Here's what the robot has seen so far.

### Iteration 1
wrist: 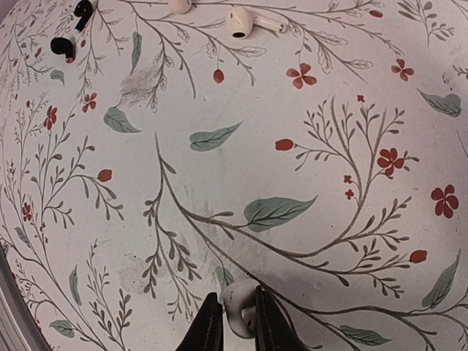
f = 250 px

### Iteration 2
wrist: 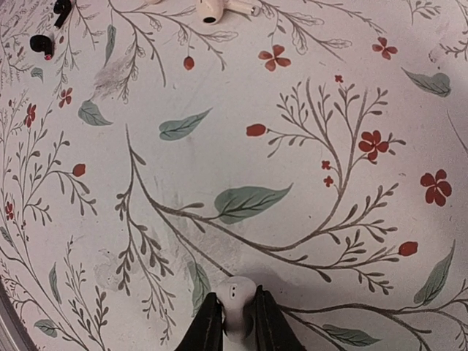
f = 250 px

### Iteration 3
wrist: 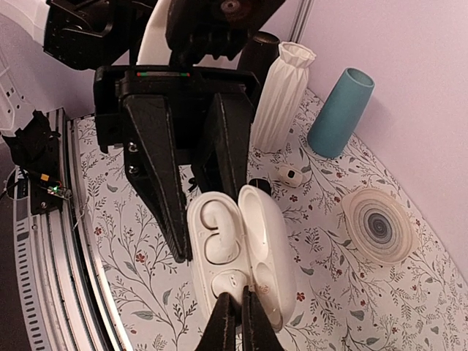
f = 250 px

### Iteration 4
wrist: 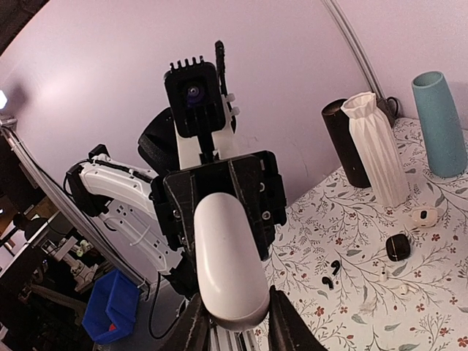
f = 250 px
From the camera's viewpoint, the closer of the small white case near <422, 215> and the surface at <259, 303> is the surface at <259, 303>.
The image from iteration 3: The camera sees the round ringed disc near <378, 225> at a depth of 47.5 centimeters.
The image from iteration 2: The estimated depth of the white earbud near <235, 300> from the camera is 8.3 centimeters.
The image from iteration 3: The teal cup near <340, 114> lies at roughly 48.7 centimeters from the camera.
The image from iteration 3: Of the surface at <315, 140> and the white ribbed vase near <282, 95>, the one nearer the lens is the white ribbed vase near <282, 95>.
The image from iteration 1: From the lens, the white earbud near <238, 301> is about 9.2 centimeters away.
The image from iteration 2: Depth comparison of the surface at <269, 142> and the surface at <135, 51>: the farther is the surface at <135, 51>.
